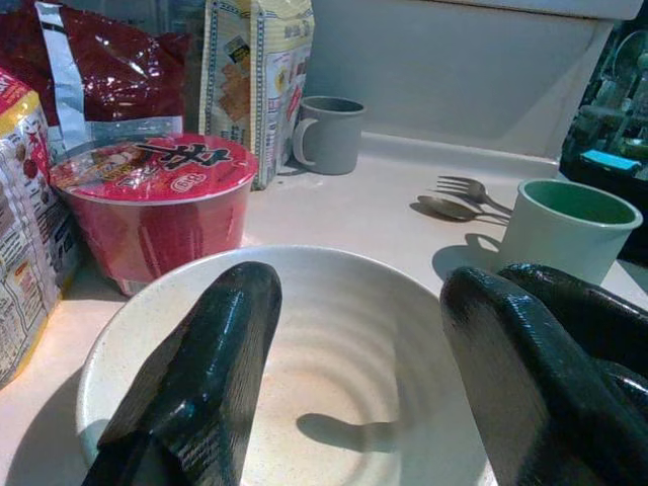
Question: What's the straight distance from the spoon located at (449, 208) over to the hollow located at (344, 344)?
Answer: 28.0 cm

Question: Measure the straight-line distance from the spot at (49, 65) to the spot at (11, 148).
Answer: The distance is about 9.0 cm.

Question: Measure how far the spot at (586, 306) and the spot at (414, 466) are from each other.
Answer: About 10.3 cm apart.

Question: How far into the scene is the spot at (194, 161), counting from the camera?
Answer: It's roughly 29.4 cm from the lens.

